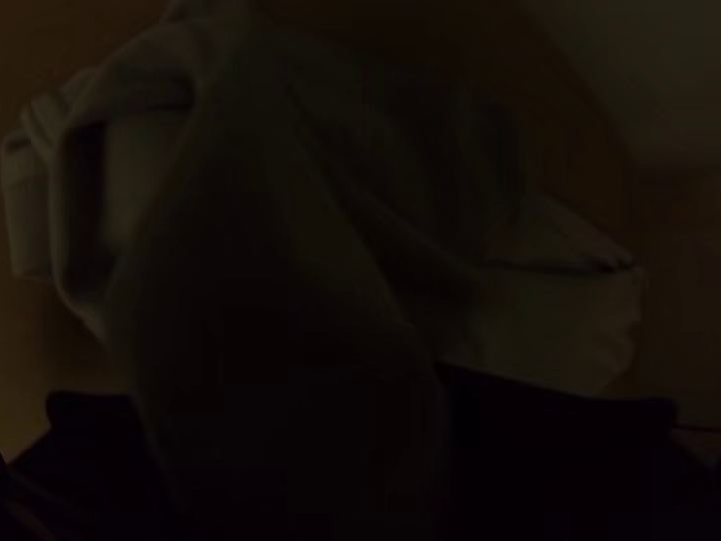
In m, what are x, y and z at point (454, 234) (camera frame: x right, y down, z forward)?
(0.042, -0.016, 0.153)

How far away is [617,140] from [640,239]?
17.3 cm

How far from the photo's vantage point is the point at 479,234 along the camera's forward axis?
15.9 centimetres

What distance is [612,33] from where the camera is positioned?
263 mm

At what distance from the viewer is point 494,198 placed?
0.534ft

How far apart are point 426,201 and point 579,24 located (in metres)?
0.37

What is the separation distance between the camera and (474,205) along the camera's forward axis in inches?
6.17

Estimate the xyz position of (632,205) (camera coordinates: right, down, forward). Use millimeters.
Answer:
(441, -107, 427)

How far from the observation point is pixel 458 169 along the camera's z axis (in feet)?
0.50

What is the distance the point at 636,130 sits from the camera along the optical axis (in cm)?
48.8

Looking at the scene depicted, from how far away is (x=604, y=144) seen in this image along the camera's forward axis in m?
0.34

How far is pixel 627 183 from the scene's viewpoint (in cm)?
41.6

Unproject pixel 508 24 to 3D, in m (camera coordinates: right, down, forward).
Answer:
(0.117, -0.197, 0.206)

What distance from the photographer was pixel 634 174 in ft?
1.56

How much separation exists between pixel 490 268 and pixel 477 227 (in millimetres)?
22
